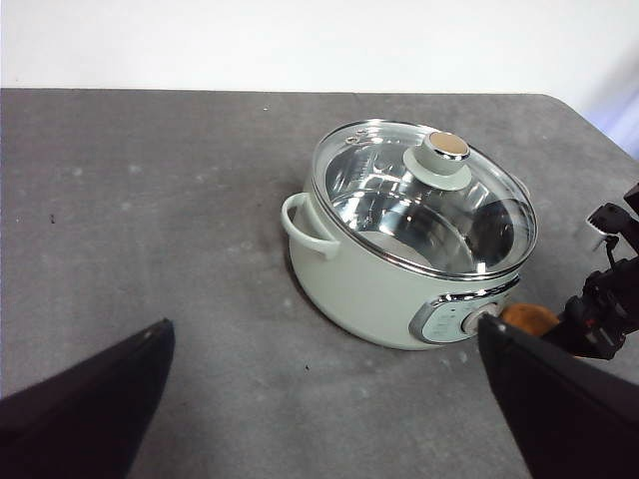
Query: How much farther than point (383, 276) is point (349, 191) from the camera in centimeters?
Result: 13.3 cm.
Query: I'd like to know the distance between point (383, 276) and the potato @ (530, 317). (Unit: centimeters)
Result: 21.3 cm.
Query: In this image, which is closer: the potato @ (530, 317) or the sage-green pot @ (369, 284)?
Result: The sage-green pot.
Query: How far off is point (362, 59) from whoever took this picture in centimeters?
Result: 82.5 cm.
